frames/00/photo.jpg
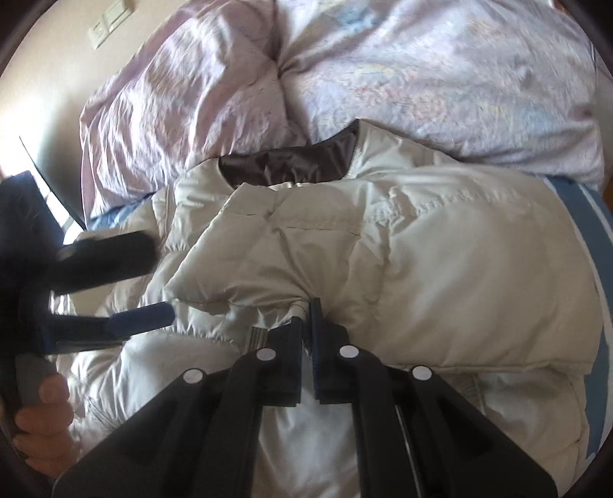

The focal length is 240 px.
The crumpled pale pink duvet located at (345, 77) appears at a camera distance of 233 millimetres.
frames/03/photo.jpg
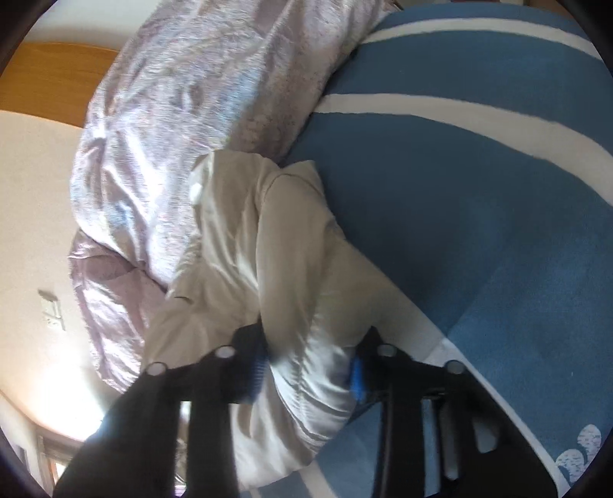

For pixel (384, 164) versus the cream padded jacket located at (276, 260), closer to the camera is the cream padded jacket located at (276, 260).
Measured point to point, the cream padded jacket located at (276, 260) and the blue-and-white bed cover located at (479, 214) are 107 millimetres apart.
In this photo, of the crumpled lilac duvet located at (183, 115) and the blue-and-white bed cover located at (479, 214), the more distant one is the crumpled lilac duvet.
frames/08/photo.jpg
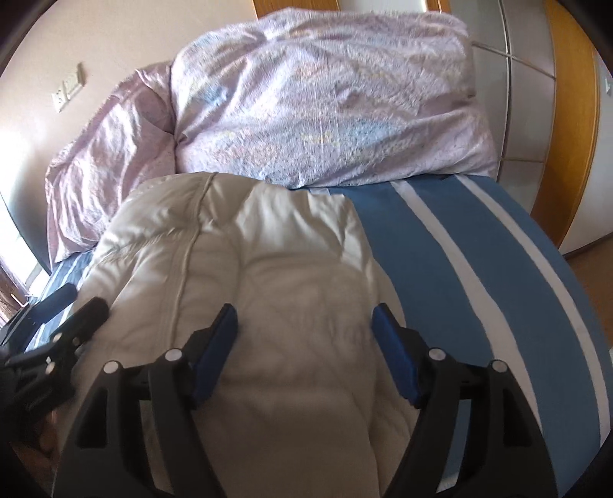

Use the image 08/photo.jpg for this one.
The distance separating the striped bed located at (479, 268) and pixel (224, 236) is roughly 250 millimetres.
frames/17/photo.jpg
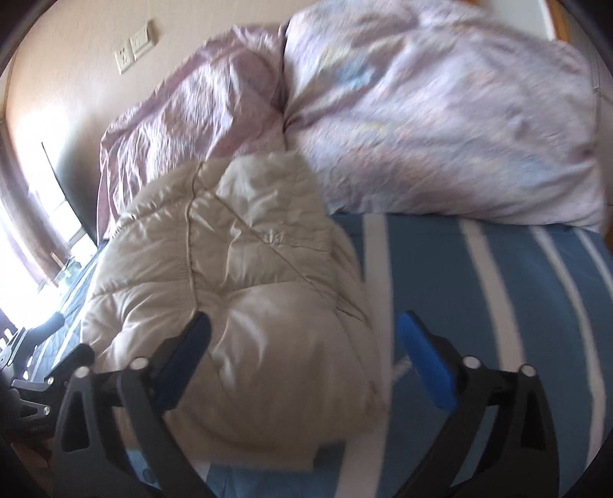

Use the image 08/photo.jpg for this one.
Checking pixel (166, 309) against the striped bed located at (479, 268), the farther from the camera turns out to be the striped bed located at (479, 268).
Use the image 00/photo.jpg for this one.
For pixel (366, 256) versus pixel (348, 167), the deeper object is pixel (348, 167).
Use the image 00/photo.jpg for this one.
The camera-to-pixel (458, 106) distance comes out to 200 millimetres.
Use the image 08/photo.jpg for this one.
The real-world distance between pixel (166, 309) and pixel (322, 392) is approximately 90 millimetres.
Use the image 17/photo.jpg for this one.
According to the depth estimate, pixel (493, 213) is 229 millimetres from the camera.
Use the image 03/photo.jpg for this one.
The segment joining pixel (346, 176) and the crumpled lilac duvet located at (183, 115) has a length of 201 millimetres.
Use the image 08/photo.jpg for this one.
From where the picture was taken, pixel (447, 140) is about 301 millimetres away.
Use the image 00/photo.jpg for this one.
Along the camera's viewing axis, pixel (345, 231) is 162 millimetres out.
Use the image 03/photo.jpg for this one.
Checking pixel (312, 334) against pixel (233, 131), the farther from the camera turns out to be pixel (233, 131).
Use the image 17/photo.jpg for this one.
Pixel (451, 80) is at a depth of 176 millimetres.
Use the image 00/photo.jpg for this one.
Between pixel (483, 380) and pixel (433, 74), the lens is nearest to pixel (483, 380).
